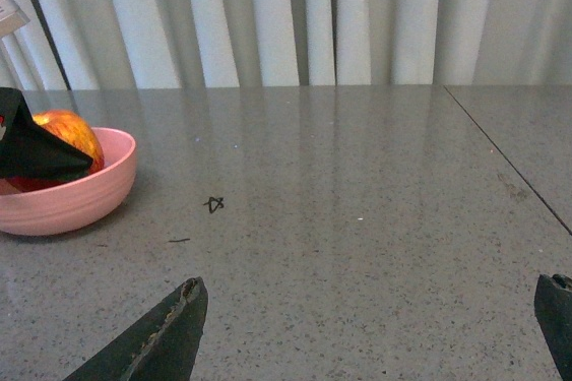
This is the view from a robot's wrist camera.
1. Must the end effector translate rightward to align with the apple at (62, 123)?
no
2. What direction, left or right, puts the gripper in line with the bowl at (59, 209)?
left
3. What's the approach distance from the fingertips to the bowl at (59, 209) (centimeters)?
roughly 17.5 centimeters
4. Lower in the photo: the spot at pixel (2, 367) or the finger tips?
the spot at pixel (2, 367)
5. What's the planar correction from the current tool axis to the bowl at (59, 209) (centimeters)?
20.5 centimeters left, 8.8 centimeters down
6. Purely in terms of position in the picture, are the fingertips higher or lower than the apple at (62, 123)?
lower
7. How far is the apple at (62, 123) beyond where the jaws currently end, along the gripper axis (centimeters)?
roughly 24.7 centimeters
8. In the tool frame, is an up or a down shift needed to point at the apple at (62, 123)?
down
